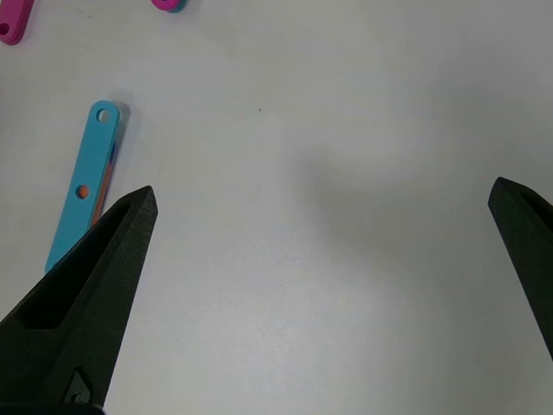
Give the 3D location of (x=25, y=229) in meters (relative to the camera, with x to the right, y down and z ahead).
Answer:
(-0.169, 0.015, 0.295)

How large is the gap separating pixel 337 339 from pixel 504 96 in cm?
17.1

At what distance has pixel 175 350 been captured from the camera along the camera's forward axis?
0.268 m

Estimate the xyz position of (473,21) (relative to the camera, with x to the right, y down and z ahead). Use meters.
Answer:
(0.117, -0.110, 0.254)

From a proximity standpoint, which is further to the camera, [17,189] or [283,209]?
[17,189]

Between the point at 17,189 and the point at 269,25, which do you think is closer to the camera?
the point at 269,25

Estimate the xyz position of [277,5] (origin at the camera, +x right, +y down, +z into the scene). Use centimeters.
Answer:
(0.0, -12.8, 27.6)

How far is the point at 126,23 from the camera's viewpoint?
0.967 feet

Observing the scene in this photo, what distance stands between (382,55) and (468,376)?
19.2 cm

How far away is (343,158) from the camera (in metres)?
0.260

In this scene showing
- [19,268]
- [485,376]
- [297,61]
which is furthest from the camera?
[19,268]

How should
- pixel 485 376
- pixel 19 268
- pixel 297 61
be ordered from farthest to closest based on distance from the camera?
pixel 19 268 → pixel 297 61 → pixel 485 376

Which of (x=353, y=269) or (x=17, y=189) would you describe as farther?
(x=17, y=189)

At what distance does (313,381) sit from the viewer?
250mm

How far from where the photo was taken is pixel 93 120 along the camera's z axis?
27.9 centimetres

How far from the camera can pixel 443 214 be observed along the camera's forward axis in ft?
0.809

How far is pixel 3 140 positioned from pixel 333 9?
239 millimetres

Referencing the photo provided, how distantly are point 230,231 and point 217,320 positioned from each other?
2.14 inches

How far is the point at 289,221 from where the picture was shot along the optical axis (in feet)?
0.861

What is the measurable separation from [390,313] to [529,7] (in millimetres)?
196

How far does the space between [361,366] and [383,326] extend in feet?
0.086

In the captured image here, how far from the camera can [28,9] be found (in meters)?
0.307

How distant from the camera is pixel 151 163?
28.2 cm
